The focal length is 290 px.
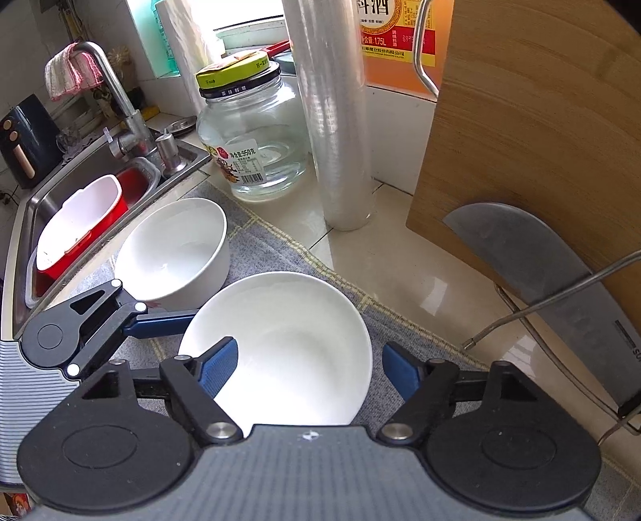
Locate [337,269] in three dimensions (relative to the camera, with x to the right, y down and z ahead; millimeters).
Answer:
(22, -5, 244)

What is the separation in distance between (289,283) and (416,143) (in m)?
0.170

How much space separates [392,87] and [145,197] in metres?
0.337

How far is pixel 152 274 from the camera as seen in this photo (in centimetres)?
25.3

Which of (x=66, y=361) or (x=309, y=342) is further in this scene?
(x=309, y=342)

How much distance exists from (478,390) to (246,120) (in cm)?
26.1

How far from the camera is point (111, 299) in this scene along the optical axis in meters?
0.160

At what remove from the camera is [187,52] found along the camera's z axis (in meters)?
0.248

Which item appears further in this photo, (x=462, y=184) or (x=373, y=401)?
(x=373, y=401)

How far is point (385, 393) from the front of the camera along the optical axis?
178 mm

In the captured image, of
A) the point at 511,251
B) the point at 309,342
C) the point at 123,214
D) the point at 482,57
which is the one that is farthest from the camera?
the point at 123,214

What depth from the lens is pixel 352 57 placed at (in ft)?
0.483

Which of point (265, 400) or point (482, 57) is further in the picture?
point (265, 400)

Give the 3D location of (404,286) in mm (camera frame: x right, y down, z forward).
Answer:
(73, 9, 224)

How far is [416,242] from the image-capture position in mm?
248

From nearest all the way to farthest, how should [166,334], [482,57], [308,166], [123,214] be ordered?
[482,57], [166,334], [308,166], [123,214]

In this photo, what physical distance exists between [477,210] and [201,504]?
16.4 centimetres

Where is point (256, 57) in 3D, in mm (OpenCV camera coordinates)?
(-49, -197, 215)

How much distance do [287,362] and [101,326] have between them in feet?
0.402

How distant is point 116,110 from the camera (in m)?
0.629

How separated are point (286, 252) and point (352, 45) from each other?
0.563 feet

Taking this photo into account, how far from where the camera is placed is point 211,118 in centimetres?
24.8

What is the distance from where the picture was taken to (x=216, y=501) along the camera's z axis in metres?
0.034
